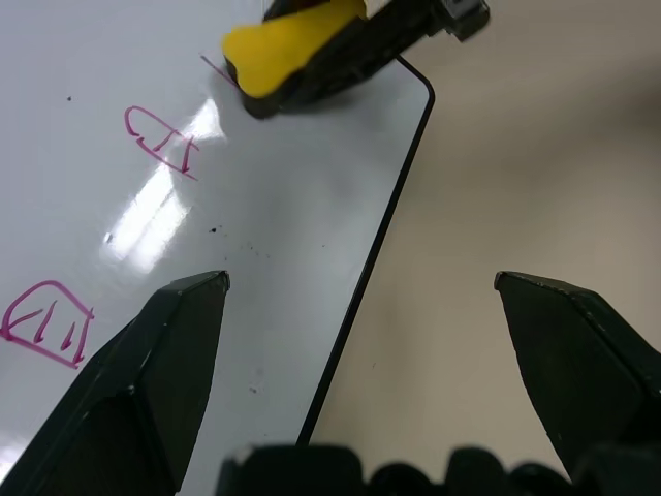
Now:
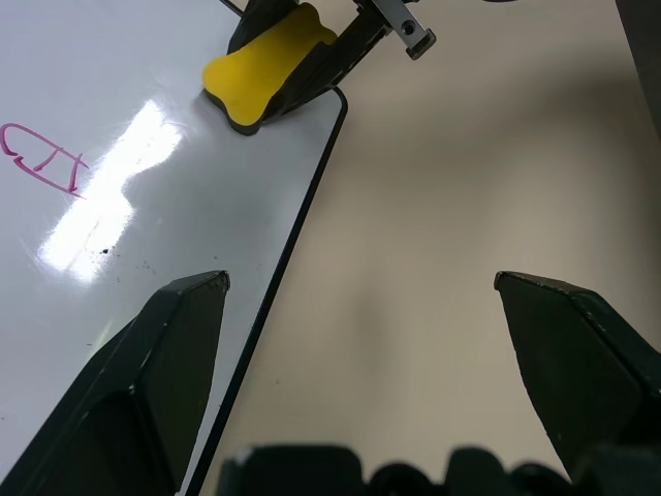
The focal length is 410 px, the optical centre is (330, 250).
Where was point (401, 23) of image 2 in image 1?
moved
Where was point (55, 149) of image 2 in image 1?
[170, 131]
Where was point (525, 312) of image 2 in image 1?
on the gripper
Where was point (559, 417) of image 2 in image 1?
on the gripper
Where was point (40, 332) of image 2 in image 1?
hidden
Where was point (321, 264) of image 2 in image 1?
[407, 256]
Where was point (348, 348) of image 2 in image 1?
[438, 342]
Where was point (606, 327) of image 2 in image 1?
on the gripper
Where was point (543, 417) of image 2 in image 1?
on the gripper
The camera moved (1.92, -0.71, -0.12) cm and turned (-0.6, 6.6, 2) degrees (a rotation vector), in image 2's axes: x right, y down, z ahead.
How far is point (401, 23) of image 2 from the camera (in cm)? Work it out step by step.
Match in image 1: it moved, so can't triangulate
Depth by eye ≈ 16.4 cm
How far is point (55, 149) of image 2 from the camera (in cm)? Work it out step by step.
Match in image 1: (170, 131)
Lens distortion: small
With the camera's turn undone = (170, 131) rotated by (0.6, -6.6, -2) degrees = (108, 126)
Shift in x = 108 - 55 = 53 px
Pixels from centre = 108 - 330 = -222 px
Depth = (focal length * move right - pixels from centre * move ahead) / shift = (410 * 1.92 - (-222) * (-0.12)) / 53 = (787.2 - 26.64) / 53 = 760.56 / 53 = 14.4 cm
